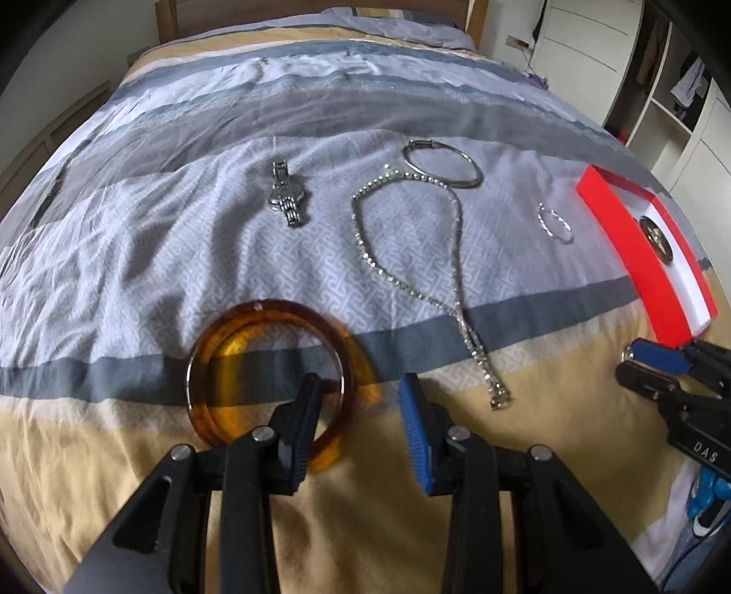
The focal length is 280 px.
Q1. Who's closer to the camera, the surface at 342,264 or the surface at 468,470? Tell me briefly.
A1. The surface at 468,470 sits closer.

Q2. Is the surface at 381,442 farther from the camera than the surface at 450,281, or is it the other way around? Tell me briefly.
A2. The surface at 450,281.

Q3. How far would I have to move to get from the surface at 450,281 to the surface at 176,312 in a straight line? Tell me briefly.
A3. approx 14 cm

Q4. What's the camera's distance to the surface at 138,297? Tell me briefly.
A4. 12 cm or so.

